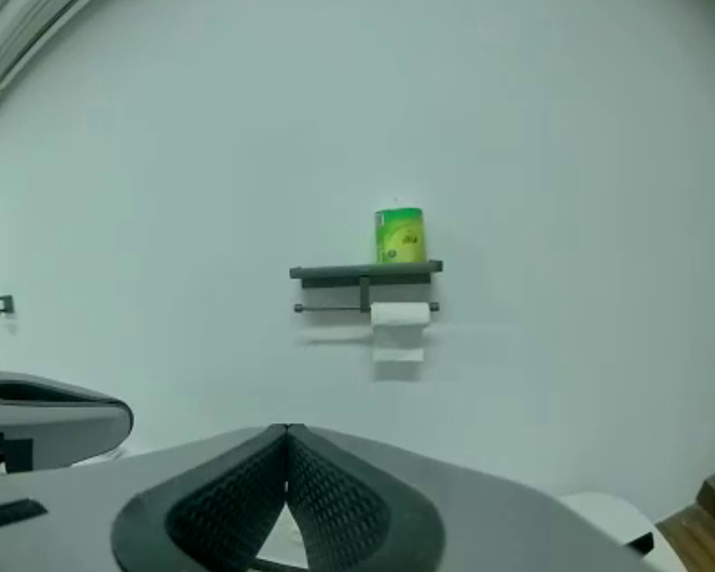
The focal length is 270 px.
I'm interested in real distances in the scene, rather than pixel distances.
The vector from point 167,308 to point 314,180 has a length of 0.536 m.
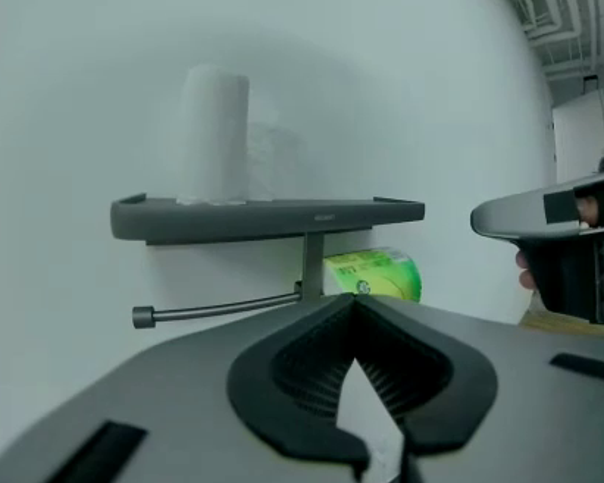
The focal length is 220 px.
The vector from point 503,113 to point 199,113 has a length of 0.915 m.
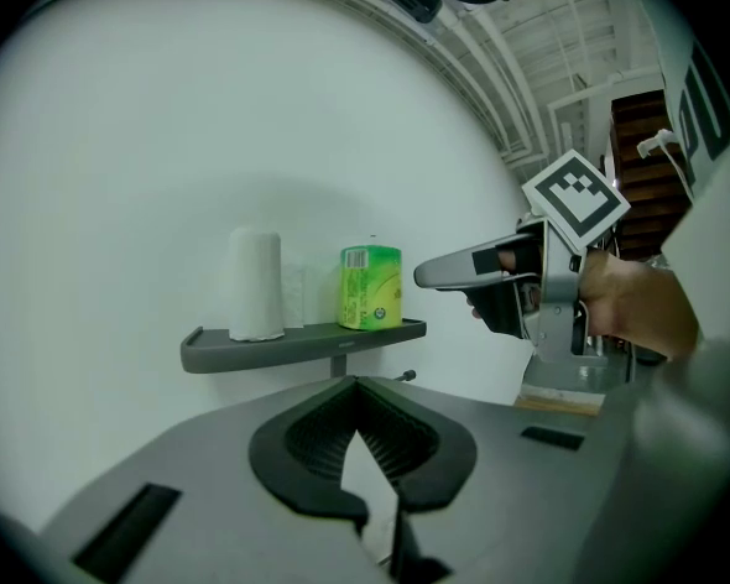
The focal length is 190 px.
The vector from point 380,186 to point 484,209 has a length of 0.655 m.
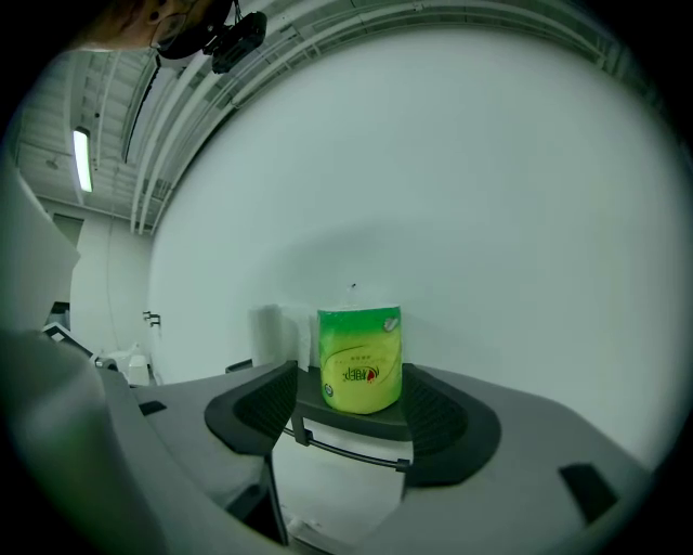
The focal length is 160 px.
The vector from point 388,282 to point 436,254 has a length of 0.073 m.
